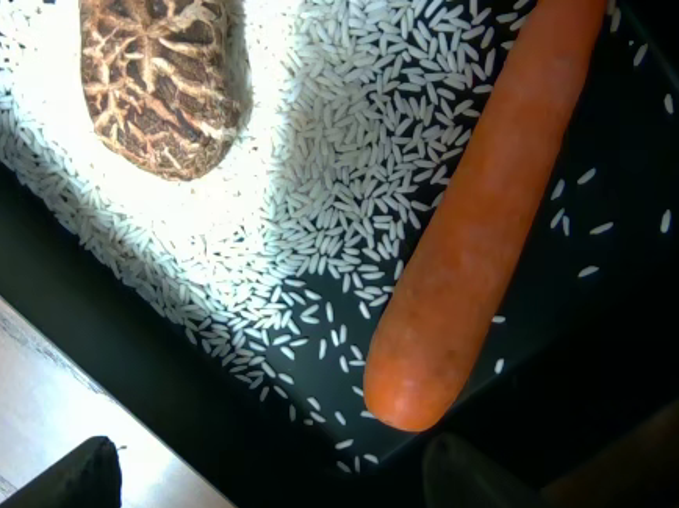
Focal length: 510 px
**Question:** L/R offset to the carrot at pixel [431, 333] from the tips?
[a] right 45 mm
[b] left 45 mm
**Answer:** a

**Question:** Forward gap along the gripper's pointing direction between gripper tips and the carrot at pixel [431, 333]?
[a] 90 mm
[b] 155 mm
[c] 52 mm
**Answer:** c

